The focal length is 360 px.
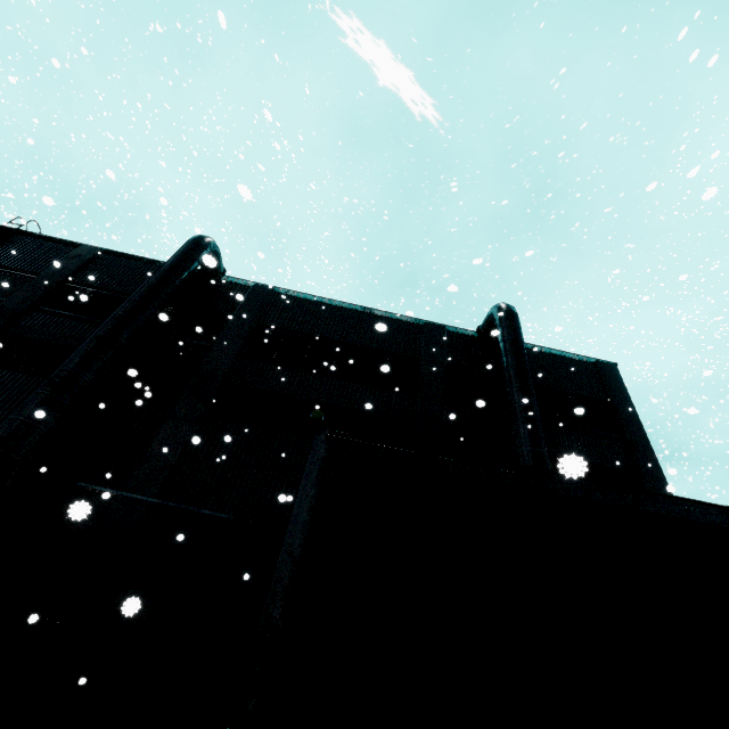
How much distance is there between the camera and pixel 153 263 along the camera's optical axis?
16656 mm

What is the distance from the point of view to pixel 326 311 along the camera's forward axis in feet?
53.6

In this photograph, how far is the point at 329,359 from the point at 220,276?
263 inches

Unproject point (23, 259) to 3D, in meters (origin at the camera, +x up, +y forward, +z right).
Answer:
(4.51, 15.61, -14.61)

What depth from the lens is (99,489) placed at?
383 inches

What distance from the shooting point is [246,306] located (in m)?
15.4

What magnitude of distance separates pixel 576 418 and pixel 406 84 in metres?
16.7

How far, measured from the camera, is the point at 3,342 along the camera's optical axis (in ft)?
41.5

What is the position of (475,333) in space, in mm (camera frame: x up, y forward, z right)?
(1429, 16625, 5065)

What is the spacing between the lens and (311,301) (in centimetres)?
1667

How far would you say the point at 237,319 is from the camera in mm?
14859

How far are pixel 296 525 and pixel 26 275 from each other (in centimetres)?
1857

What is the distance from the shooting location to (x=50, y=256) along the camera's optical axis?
15977 mm

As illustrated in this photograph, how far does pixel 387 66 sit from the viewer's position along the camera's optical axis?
0.26 meters

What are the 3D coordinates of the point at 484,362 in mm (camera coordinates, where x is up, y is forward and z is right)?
(74, 15695, 5175)
